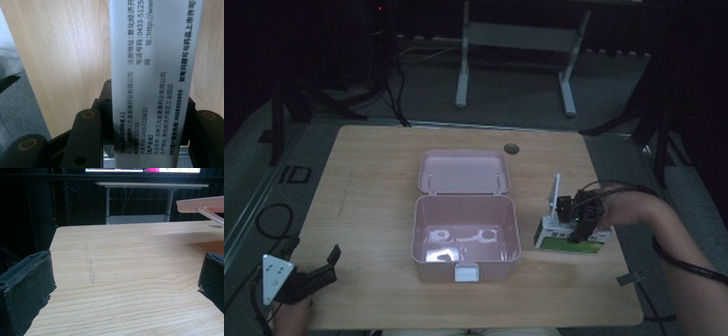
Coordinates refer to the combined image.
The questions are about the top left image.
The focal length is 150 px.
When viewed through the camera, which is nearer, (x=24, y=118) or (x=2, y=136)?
(x=24, y=118)

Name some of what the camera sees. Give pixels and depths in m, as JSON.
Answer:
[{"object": "narrow white cardboard box", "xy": [152, 70], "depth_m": 0.062}]

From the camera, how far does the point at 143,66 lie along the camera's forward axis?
0.062 metres

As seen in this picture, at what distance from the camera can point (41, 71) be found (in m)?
0.229

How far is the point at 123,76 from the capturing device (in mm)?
64

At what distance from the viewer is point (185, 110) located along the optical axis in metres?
0.067

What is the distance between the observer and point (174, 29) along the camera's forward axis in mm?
55

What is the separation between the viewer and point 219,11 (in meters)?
0.172

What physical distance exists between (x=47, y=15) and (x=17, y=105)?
3.432ft

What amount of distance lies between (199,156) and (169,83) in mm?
37

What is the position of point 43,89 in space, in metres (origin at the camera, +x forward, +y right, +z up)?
(0.243, -0.106, -0.008)

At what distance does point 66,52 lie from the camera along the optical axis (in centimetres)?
21.3

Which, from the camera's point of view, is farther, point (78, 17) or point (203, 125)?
point (78, 17)

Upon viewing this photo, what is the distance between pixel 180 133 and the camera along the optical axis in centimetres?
7.2

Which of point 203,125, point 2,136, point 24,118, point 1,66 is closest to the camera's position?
point 203,125

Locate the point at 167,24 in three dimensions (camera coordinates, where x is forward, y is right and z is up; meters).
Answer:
(0.055, 0.020, 0.022)

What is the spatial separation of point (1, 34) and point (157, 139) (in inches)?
11.44

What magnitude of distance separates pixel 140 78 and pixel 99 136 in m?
0.029
